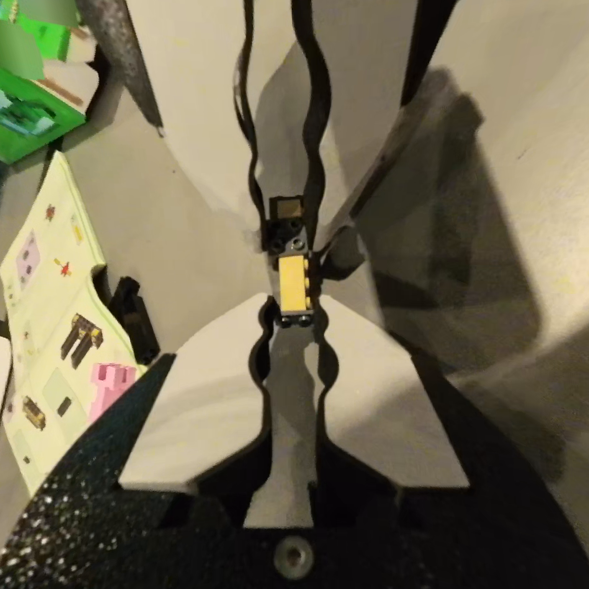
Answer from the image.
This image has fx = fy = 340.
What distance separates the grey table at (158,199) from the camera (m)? 0.253
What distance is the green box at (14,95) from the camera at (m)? 0.334
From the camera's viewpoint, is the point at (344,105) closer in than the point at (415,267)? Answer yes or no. Yes
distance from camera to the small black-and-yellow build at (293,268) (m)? 0.134
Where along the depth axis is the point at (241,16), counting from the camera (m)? 0.085
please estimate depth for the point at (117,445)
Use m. 0.067
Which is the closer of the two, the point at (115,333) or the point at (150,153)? point at (115,333)
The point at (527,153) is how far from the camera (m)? 0.121
